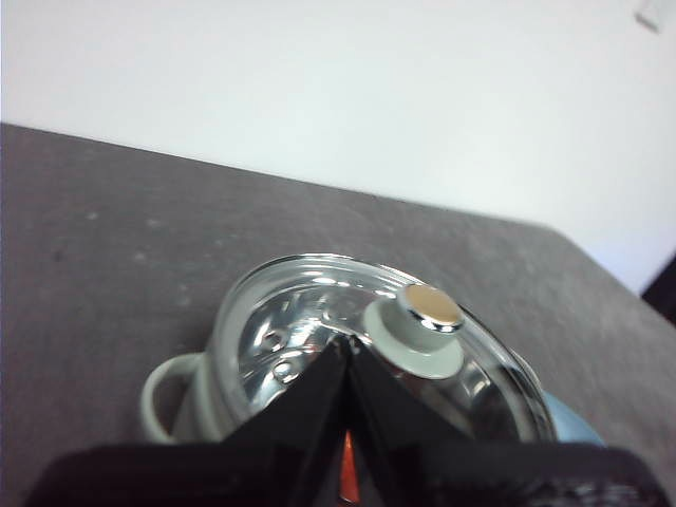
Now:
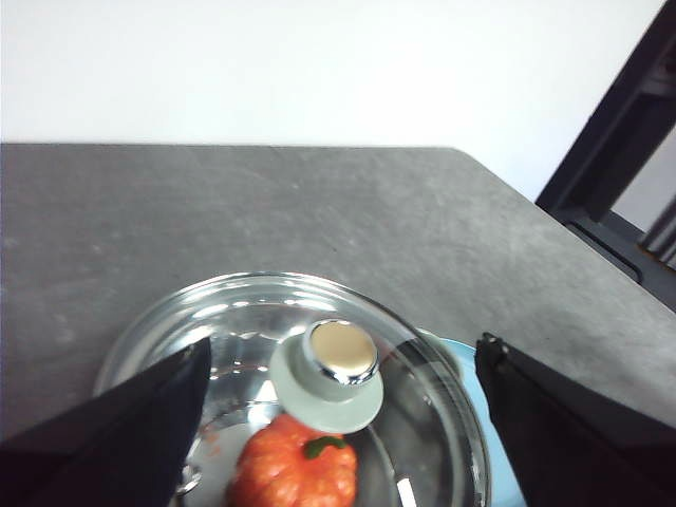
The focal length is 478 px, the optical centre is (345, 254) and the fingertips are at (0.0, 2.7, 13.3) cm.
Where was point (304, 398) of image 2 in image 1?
[393, 343]
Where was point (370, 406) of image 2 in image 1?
[447, 365]
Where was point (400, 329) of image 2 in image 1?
[481, 335]
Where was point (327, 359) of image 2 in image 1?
[418, 309]
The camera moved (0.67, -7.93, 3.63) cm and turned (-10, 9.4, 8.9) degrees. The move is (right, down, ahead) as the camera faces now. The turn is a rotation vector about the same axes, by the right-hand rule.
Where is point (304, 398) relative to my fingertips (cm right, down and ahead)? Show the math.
Same point in image 1: (393, 343)
Lens distortion: small
Without the rotation = (393, 343) rotated by (10, -9.4, -8.9) degrees = (321, 256)
Disparity in y = 256 − 398 = -142 px
Pixels from centre = 256 − 254 = 2 px
Depth = (focal length × move down − pixels from centre × move ahead) ÷ disparity = (478 × (-7.93) − 2 × 3.63) ÷ (-142) = (-3790.54 − 7.26) ÷ (-142) = -3797.8 ÷ (-142) = 26.7 cm
Right of the camera = (x − centre x) × depth ÷ focal length = (304 − 345) × 26.7 ÷ 478 = -2.3 cm
Down from the camera = (y − centre y) × depth ÷ focal length = (398 − 254) × 26.7 ÷ 478 = 8.0 cm
Offset = (right, down, depth) − fingertips = (-2.3, 8.0, 26.7) − (0.0, 2.7, 13.3) = (-2.3, 5.3, 13.4) cm
Is that point where the fingertips would close? no
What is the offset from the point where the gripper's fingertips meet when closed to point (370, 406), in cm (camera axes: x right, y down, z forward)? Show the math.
Same point in image 1: (447, 365)
Lens distortion: small
Without the rotation = (447, 365) rotated by (10, -9.4, -8.9) degrees = (375, 268)
Disparity in y = 268 − 406 = -138 px
Pixels from centre = 268 − 254 = 14 px
Depth = (focal length × move down − pixels from centre × move ahead) ÷ disparity = (478 × (-7.93) − 14 × 3.63) ÷ (-138) = (-3790.54 − 50.82) ÷ (-138) = -3841.36 ÷ (-138) = 27.8 cm
Right of the camera = (x − centre x) × depth ÷ focal length = (370 − 345) × 27.8 ÷ 478 = 1.5 cm
Down from the camera = (y − centre y) × depth ÷ focal length = (406 − 254) × 27.8 ÷ 478 = 8.8 cm
Offset = (right, down, depth) − fingertips = (1.5, 8.8, 27.8) − (0.0, 2.7, 13.3) = (1.5, 6.1, 14.5) cm
Is that point where the fingertips would close? no
